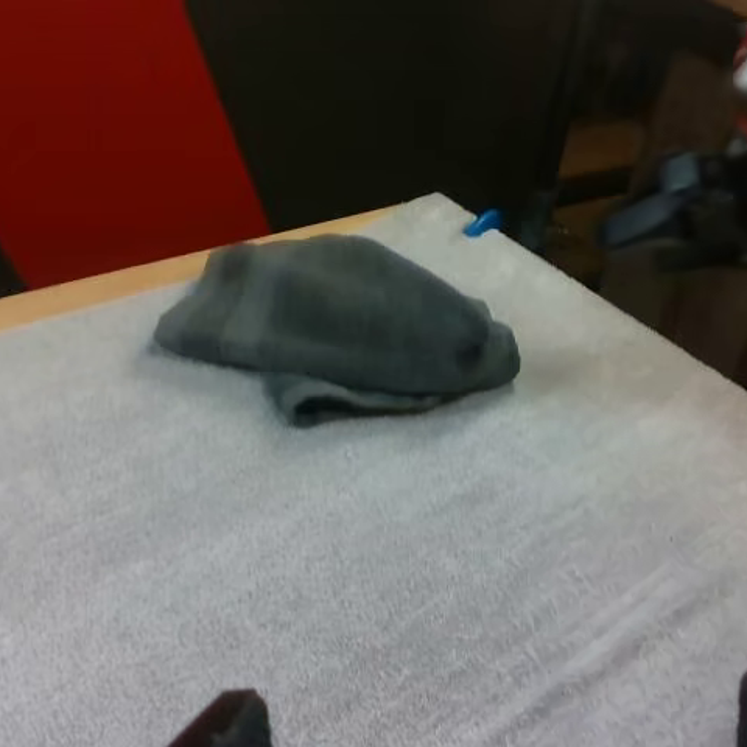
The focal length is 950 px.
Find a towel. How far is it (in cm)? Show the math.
Location: (352, 330)
Edges: (209, 259), (450, 399)
Span in pixels = √((450 − 209)² + (399 − 259)²) = 279 px
Physical span ≈ 20.1 cm
Distance = focal length × physical span ÷ span in pixels = 950 × 20.1 ÷ 279 = 68.4 cm
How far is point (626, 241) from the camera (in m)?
0.550
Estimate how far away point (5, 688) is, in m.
0.481
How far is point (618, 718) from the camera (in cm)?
51.4
